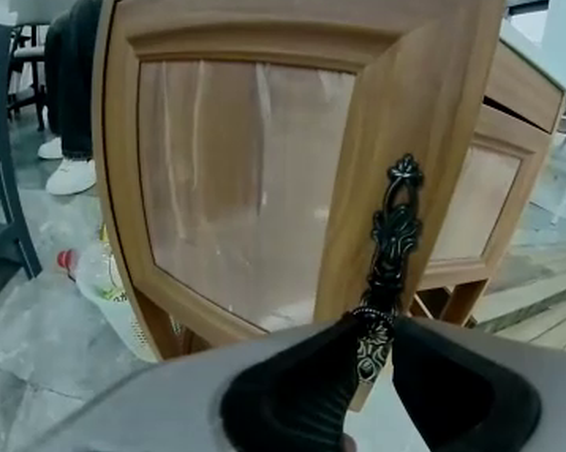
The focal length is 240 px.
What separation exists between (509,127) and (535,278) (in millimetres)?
862

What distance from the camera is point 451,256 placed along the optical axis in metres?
0.306

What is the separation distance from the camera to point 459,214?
10.51 inches

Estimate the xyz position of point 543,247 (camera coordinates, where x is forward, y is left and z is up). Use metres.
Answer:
(0.783, -1.347, -0.164)

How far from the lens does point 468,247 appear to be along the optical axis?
29.8 cm

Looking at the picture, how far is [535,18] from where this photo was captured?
1.205 metres

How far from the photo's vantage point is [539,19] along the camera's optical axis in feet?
3.767

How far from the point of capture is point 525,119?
187 millimetres

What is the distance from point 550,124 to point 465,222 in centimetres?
21.5

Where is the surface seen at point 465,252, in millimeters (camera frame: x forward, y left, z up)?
(303, -281, -49)

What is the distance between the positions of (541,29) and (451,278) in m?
3.793

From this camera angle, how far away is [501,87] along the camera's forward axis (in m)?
0.171

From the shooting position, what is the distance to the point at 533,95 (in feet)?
0.550

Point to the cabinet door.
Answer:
(260, 171)
